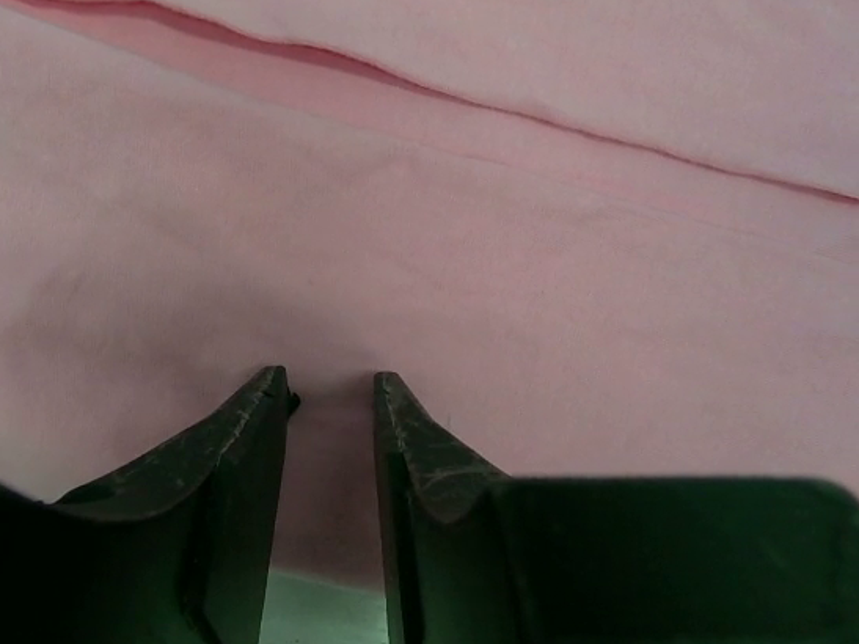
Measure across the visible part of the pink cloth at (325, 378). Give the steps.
Actual span ≈ 12.1 cm
Opposite edges: (284, 562), (393, 83)
Span in the image = sqrt((393 - 284)^2 + (562 - 83)^2) = 491 px
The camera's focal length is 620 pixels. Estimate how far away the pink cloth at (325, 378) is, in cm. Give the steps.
Depth = focal length * actual span / span in the image = 620 * 12.1 / 491 = 15.3 cm
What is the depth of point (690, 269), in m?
0.16
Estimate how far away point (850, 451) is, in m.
0.16
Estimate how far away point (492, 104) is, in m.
0.16
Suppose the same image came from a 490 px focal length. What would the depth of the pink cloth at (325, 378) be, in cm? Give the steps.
Depth = focal length * actual span / span in the image = 490 * 12.1 / 491 = 12.1 cm
